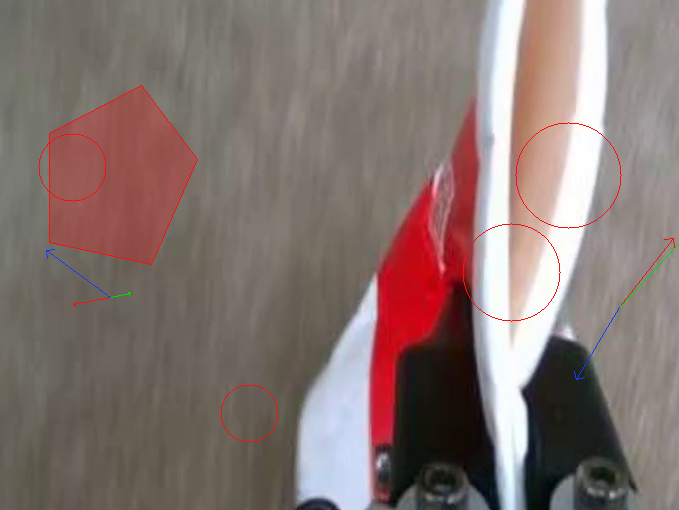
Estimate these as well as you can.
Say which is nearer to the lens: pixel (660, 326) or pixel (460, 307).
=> Pixel (460, 307).
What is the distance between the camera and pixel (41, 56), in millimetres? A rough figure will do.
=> 219 mm.
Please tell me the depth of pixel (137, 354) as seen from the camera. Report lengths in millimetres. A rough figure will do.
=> 188 mm.
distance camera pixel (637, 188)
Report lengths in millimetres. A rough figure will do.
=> 245 mm.
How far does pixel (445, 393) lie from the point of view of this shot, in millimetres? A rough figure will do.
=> 110 mm.
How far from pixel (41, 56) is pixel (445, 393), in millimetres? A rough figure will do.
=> 169 mm.
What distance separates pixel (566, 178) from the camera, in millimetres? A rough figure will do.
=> 114 mm.
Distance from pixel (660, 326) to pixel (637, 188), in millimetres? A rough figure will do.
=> 46 mm.
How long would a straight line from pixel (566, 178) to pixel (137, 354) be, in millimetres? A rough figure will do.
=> 127 mm.
